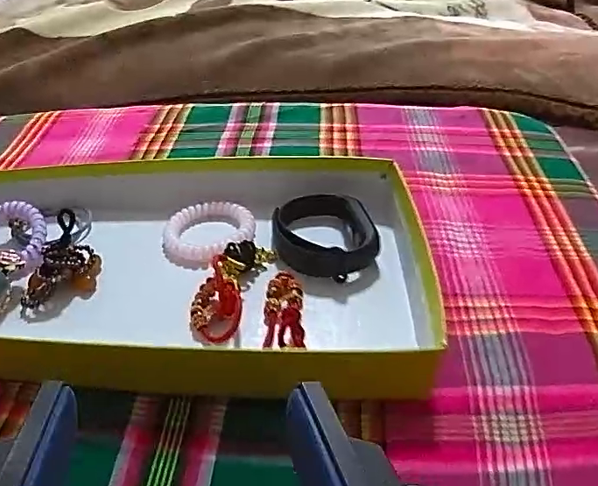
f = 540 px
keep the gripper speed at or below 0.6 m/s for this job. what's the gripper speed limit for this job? 0.6 m/s
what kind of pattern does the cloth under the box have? a bright plaid pattern
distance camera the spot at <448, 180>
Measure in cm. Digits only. 36.6
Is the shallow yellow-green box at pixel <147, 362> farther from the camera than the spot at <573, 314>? No.
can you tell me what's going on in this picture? a shallow open box with a white inside sits on a colorful cloth, holding a bunch of small accessories like coiled hair ties, beaded pieces and a black wristband. two gripper fingers poke in from the bottom edge, and there's some brown fabric in the background.
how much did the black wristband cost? can't tell its price from a photo.
